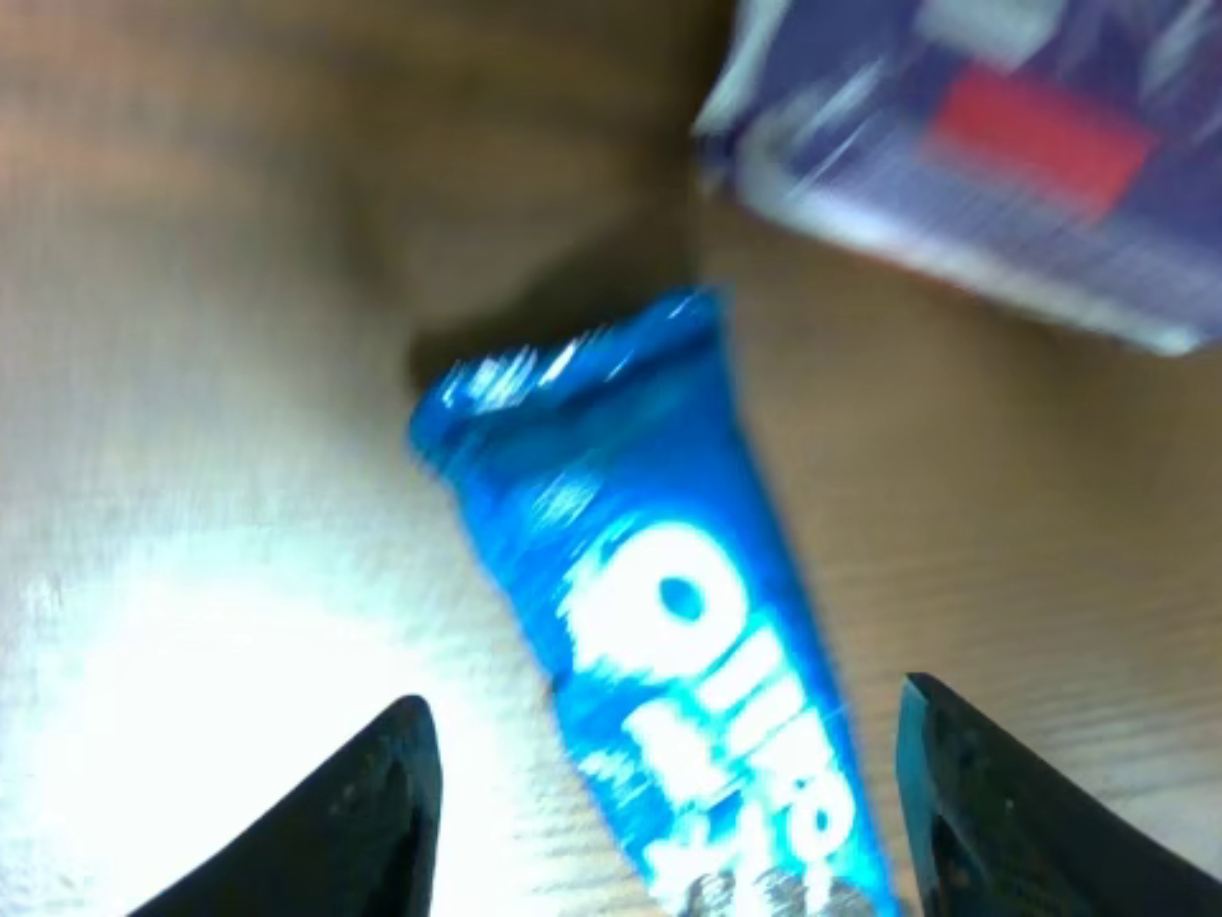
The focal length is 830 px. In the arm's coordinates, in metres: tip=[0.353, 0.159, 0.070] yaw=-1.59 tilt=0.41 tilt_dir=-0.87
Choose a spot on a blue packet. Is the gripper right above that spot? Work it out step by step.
Blue packet: at (579, 434)
Where the gripper would land: (555, 614)
Offset right in the picture ≈ 0.004 m
Offset up in the picture ≈ 0.031 m
Picture right, in the arm's axes = (cos(yaw), sin(yaw)) = (cos(-1.59), sin(-1.59)) = (-0.019, -1.000)
Picture up, in the arm's axes = (-sin(yaw), cos(yaw)) = (1.000, -0.019)
Move = offset right × picture right + offset up × picture up = 0.004 × (-0.019, -1.000) + 0.031 × (1.000, -0.019) = (0.031, -0.005) m
Target = tip + move = (0.353, 0.159) + (0.031, -0.005) = (0.384, 0.154) m
Length of the move = √(0.031² + (-0.005)²) = 0.031 m
Lined up (within 0.02 m)? 0.031 ≥ 0.02, so no
